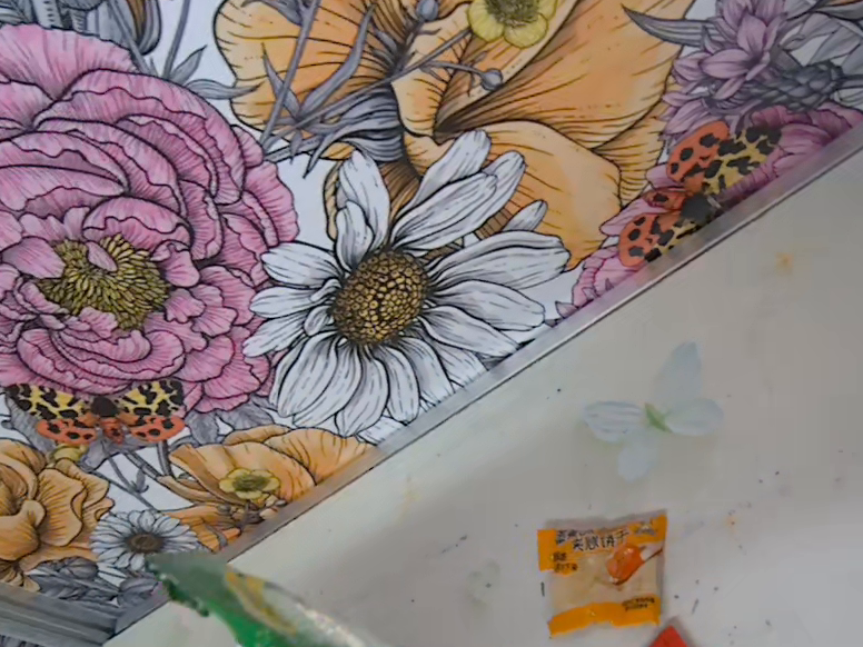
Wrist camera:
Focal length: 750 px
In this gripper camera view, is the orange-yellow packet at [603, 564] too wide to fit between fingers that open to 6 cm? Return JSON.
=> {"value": true}
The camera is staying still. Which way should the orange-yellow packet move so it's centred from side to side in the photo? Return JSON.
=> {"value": "left"}
